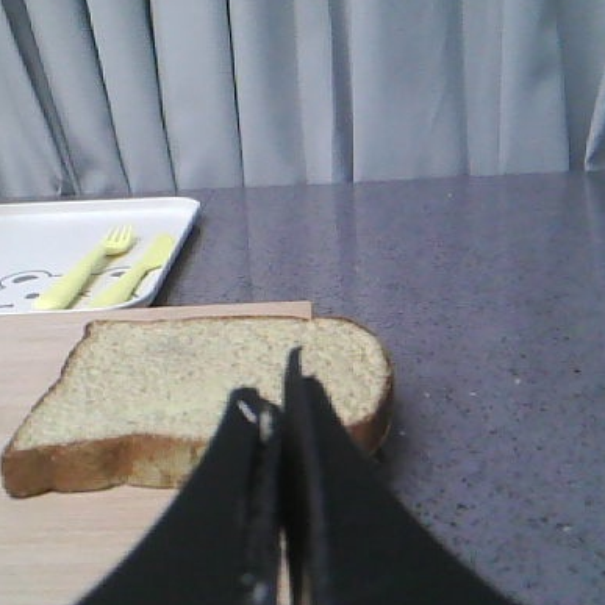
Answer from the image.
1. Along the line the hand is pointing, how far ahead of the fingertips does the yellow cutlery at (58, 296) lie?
Roughly 0.347 m
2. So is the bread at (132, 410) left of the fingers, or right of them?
Left
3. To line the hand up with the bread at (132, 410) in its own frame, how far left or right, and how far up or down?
Left by 0.055 m and down by 0.097 m
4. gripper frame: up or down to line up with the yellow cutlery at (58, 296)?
Down
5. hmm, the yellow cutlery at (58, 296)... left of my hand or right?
Left
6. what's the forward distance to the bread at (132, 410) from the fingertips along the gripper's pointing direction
Roughly 0.154 m
